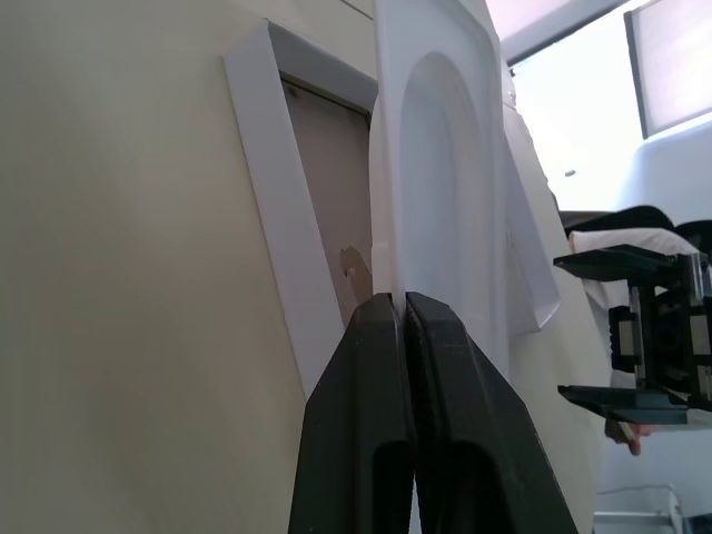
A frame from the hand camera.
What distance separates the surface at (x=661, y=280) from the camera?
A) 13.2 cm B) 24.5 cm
B
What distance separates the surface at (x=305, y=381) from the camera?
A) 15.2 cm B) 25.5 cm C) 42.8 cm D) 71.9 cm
A
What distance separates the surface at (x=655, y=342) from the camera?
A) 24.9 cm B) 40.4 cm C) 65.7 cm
A
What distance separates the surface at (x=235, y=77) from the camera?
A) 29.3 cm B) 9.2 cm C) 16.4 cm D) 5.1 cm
C
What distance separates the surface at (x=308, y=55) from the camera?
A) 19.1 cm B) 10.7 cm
A
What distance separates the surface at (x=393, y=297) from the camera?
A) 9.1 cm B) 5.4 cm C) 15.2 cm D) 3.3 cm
A
